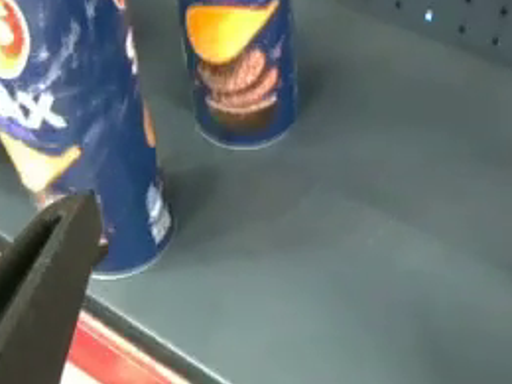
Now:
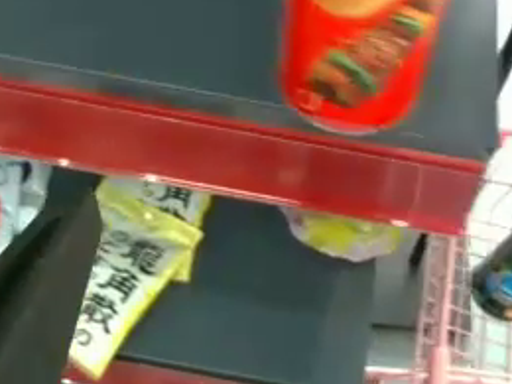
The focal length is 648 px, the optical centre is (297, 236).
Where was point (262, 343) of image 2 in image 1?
out of view
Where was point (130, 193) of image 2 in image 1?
out of view
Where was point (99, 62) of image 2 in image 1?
out of view
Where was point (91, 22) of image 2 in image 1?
out of view
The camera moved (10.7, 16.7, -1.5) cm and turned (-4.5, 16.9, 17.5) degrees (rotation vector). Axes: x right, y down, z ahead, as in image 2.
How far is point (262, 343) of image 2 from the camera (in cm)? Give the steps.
Match in image 1: out of view, so can't triangulate
Depth ≈ 67.8 cm
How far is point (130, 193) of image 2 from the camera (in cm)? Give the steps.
Match in image 1: out of view, so can't triangulate
Depth ≈ 73.2 cm
